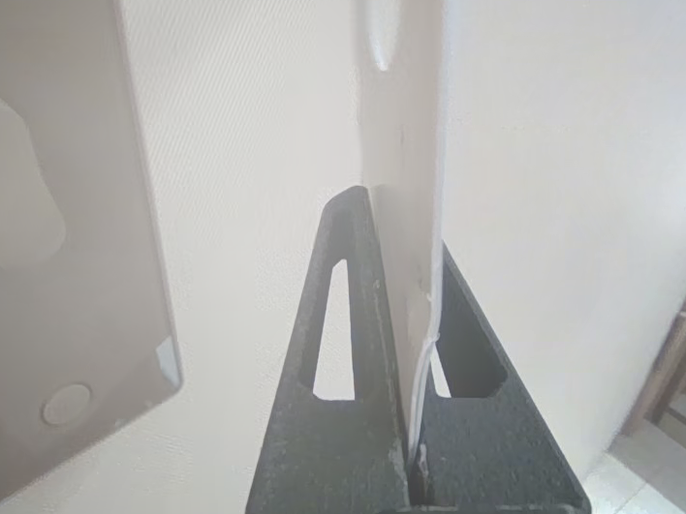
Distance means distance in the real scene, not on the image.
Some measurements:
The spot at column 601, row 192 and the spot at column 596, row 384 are 41.6 cm apart.
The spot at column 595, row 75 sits 41.7 cm from the camera.
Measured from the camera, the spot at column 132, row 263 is 19.3 cm away.
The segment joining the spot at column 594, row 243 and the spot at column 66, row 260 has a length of 49.5 cm.
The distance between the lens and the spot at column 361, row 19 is 24.6 cm.
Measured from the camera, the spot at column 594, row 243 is 56.7 cm away.
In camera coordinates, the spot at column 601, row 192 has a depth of 52.1 cm.
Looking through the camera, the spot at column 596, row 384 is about 85.0 cm away.
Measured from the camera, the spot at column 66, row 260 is 17.4 cm away.
